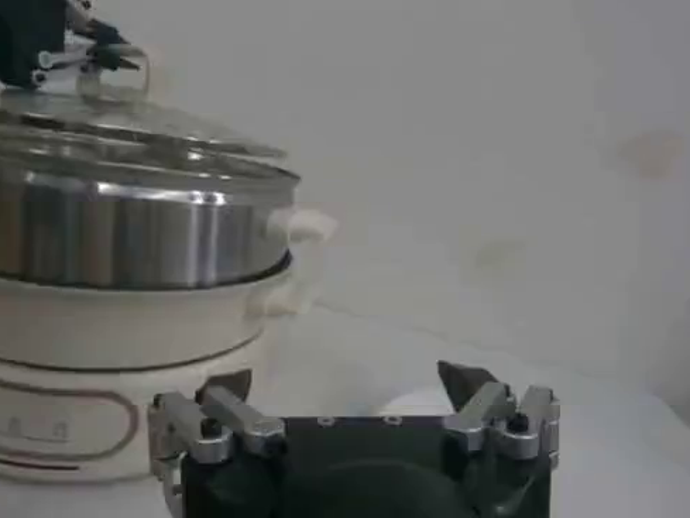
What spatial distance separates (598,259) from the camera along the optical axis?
66.3 cm

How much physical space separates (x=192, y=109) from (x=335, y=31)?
254mm

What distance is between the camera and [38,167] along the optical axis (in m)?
0.24

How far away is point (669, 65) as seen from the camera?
60.0cm

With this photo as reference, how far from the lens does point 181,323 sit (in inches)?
11.71

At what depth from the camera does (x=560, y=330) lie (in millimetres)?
691

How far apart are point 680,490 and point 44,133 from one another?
60.2 cm

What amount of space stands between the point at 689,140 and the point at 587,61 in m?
0.17

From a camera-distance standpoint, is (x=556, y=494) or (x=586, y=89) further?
(x=586, y=89)

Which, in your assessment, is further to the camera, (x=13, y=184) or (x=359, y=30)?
(x=359, y=30)

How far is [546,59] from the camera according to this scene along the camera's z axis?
62.5cm

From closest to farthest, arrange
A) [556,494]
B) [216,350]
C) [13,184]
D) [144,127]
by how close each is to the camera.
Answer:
[13,184] < [144,127] < [216,350] < [556,494]

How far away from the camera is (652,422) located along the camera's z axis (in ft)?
1.92

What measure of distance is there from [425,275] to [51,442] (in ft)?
1.77

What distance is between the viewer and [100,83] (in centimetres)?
34.0

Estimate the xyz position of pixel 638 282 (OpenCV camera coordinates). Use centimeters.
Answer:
(41.3, 3.4, 65.9)

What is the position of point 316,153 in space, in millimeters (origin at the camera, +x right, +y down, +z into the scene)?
(-44, -162, 708)

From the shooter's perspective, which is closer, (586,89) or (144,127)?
(144,127)

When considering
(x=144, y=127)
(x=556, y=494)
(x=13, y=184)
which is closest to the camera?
(x=13, y=184)

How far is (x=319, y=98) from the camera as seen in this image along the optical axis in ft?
2.27

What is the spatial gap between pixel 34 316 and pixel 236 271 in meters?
0.12

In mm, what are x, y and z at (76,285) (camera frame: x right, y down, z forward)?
(-155, 15, 258)

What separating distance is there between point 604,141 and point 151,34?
69.2cm
